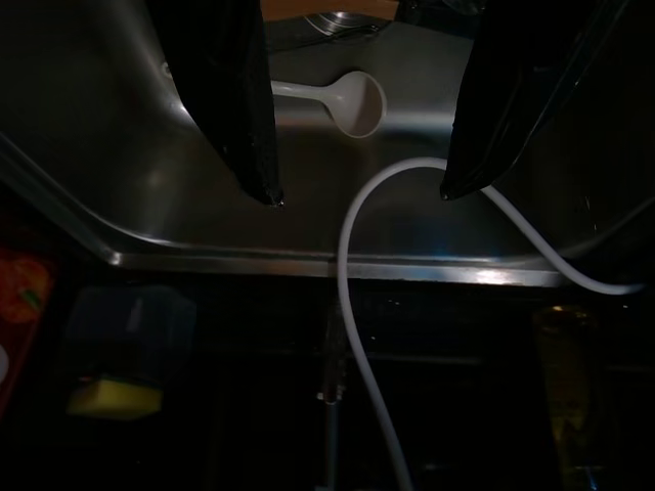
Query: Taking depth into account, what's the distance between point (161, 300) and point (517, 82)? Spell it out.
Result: Four hundred seventy-seven millimetres.
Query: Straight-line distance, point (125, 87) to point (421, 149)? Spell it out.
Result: Three hundred thirty-seven millimetres.
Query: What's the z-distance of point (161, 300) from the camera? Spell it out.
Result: Four hundred eighty-two millimetres.
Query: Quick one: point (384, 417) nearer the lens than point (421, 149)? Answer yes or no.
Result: Yes.
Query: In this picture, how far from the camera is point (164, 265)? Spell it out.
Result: Four hundred sixty-nine millimetres.
